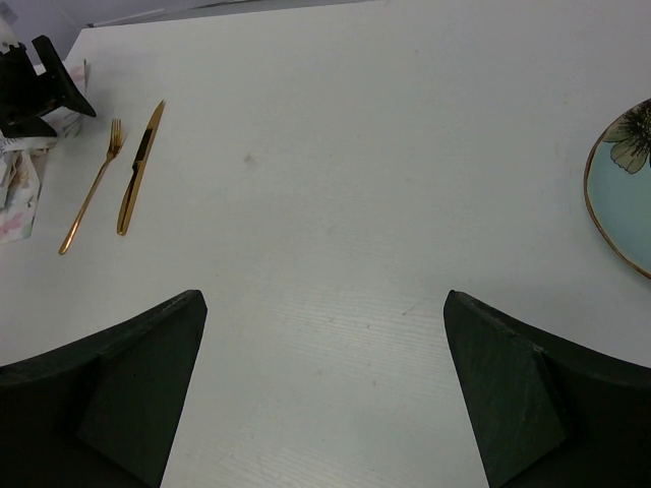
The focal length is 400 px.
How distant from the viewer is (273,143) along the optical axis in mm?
495

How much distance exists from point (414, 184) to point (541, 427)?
35.0 cm

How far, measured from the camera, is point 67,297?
51.5cm

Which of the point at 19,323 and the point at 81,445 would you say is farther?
the point at 19,323

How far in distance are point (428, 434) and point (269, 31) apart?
0.56 m

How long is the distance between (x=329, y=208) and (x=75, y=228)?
14.72 inches

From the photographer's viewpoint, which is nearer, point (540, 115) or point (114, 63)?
point (540, 115)

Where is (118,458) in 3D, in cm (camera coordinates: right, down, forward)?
(-4.6, 4.8, 8.9)

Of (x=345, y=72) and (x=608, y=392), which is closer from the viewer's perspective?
(x=608, y=392)

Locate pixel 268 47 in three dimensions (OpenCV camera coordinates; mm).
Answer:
(-77, -278, 567)

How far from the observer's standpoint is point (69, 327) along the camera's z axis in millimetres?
494

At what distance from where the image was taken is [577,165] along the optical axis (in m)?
0.37

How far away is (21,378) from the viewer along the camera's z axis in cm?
6.6

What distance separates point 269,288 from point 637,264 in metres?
0.33

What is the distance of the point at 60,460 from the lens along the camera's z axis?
0.232 feet

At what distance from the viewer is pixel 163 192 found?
52.7cm

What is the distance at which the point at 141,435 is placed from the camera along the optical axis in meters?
0.10

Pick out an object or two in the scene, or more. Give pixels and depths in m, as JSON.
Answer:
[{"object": "fork", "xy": [95, 187], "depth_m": 0.576}, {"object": "knife", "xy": [138, 168], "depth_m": 0.559}]
